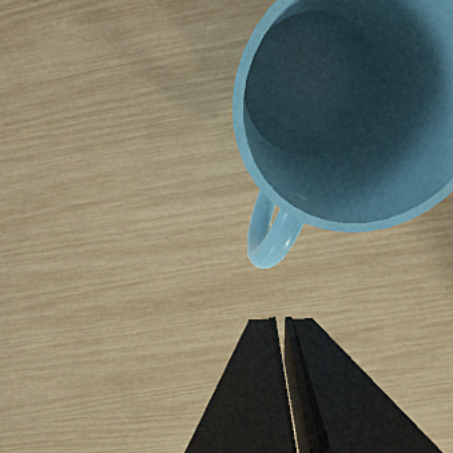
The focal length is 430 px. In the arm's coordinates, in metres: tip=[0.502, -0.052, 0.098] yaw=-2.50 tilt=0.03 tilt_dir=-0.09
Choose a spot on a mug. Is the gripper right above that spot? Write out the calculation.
Mug: pixel (362, 112)
Spot straight below the gripper: (268, 249)
Offset right in the image ≈ 0.053 m
Offset up in the image ≈ 0.037 m
Image right, in the arm's axes = (cos(yaw), sin(yaw)) = (cos(-2.50), sin(-2.50)) = (-0.801, -0.598)
Image up, in the arm's axes = (-sin(yaw), cos(yaw)) = (0.598, -0.801)
Move = offset right × image right + offset up × image up = 0.053 × (-0.801, -0.598) + 0.037 × (0.598, -0.801) = (-0.020, -0.061) m
Target = tip + move = (0.502, -0.052) + (-0.020, -0.061) = (0.482, -0.113) m
Distance to move = √((-0.020)² + (-0.061)²) = 0.064 m
Lined up (within 0.02 m)? 0.064 ≥ 0.02, so no
